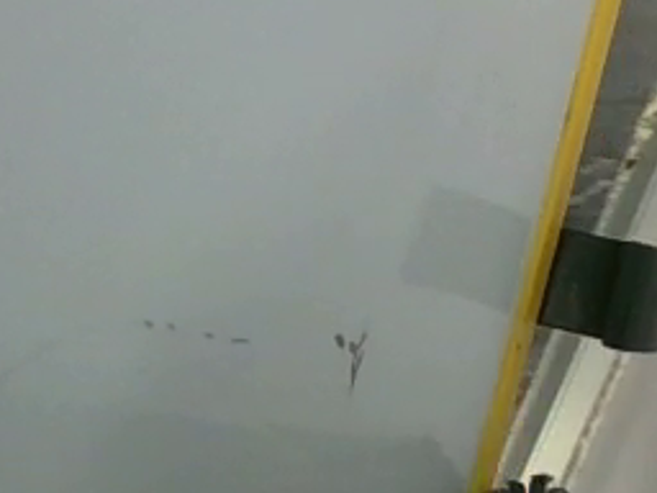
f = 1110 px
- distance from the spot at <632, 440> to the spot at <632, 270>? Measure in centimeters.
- 4.9 centimeters
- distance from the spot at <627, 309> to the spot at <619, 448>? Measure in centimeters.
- 4.7 centimeters
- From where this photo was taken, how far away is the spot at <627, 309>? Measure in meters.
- 0.135 meters
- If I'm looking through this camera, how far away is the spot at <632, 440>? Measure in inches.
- 6.8 inches
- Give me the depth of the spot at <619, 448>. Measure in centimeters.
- 17.4 centimeters
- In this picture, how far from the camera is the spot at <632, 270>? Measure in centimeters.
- 13.6 centimeters
